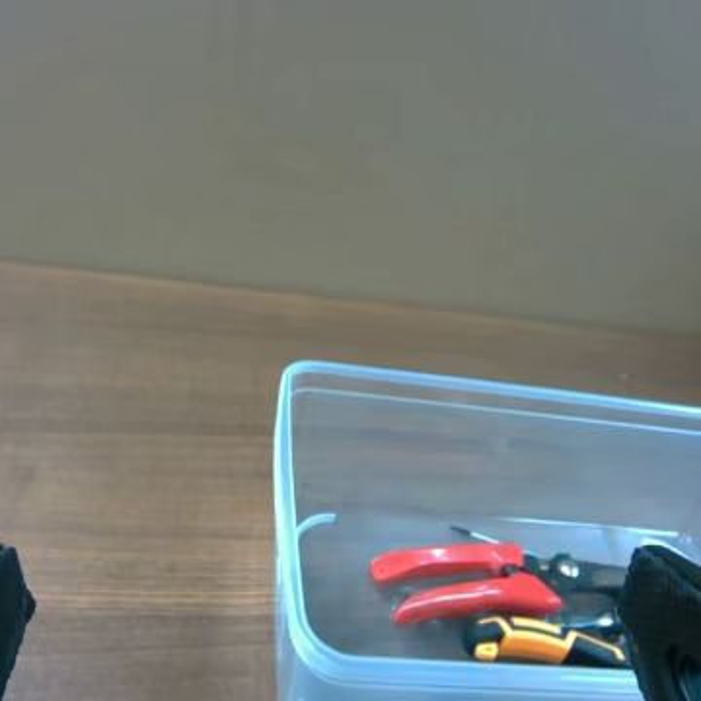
### How far is the container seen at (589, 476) from the end effector fingertips? [centimeters] Roughly is fine.
36cm

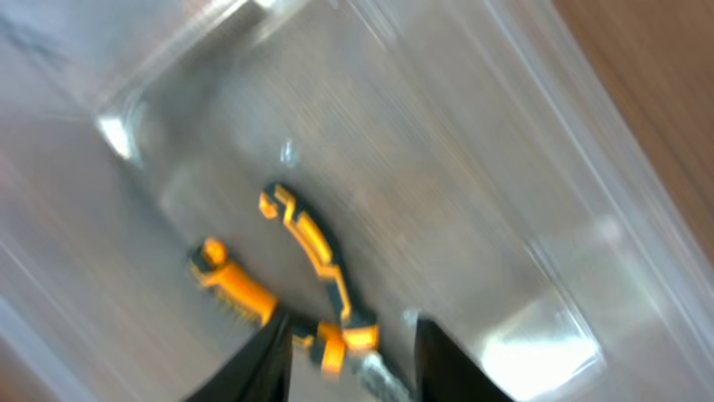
### How far is the pliers from the end effector fingertips? [centimeters] Roughly is fine.
12cm

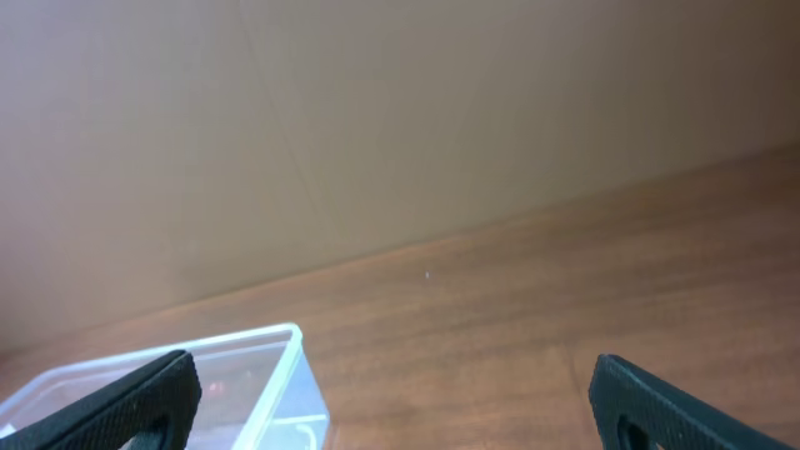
### How far is the container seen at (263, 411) from the end effector fingertips? [centimeters] Roughly is fine.
20cm

